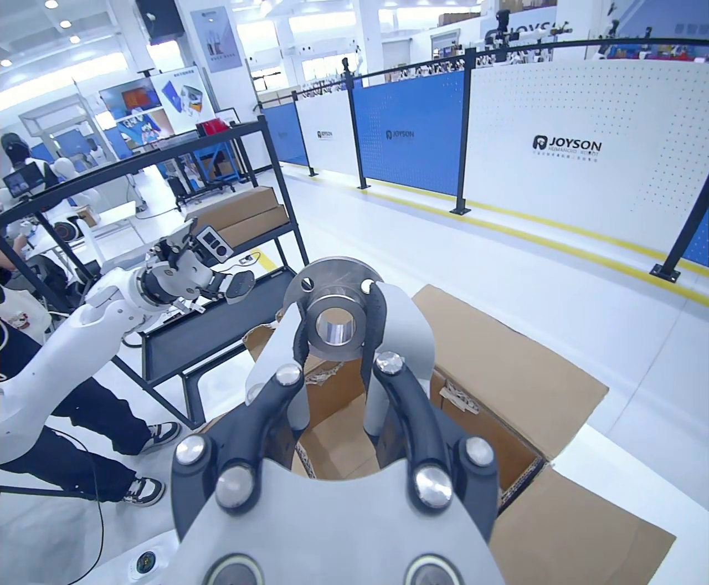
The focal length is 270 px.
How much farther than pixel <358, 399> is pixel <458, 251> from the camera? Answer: about 136.7cm
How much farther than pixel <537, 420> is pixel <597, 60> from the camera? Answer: about 89.1cm
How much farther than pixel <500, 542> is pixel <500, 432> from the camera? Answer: about 8.7cm
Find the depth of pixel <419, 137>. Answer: about 234.2cm
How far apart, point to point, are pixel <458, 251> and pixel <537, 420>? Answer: about 177.3cm
